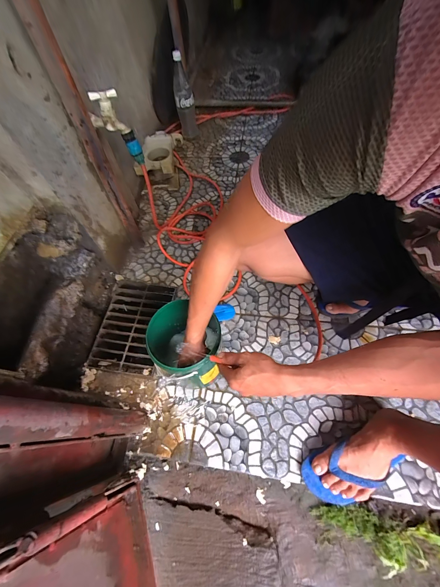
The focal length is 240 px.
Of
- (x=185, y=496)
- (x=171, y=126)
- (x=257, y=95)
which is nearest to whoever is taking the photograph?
(x=185, y=496)

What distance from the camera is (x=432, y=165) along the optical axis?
173 millimetres

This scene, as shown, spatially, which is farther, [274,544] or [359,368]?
[274,544]

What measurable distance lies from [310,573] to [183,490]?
29.9 centimetres

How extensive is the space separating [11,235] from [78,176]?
0.227 metres

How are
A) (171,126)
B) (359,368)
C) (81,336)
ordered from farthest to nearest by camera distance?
(171,126), (81,336), (359,368)

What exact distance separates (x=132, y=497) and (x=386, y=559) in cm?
51.1

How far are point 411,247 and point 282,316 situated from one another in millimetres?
478

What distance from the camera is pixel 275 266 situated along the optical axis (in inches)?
20.80

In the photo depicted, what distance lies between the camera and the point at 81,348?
2.341ft

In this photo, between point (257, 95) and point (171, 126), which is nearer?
point (171, 126)

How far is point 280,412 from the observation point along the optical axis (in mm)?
608

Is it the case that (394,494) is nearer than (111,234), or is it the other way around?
(394,494)

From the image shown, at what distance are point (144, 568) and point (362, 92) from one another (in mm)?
769

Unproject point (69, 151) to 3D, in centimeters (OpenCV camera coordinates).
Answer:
(-37.7, -35.5, 60.8)

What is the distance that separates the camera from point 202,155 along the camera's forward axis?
1192 mm

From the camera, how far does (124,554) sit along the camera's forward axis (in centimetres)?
44.7

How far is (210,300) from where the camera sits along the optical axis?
473 millimetres

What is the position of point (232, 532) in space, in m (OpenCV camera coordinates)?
(0.028, 0.514, 0.523)

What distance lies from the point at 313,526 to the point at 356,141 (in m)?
0.714

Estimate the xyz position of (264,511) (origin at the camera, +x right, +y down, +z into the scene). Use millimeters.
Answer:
(99, 485, 538)

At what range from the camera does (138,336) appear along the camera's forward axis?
76.0 centimetres

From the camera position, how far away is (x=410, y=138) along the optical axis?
0.162 meters
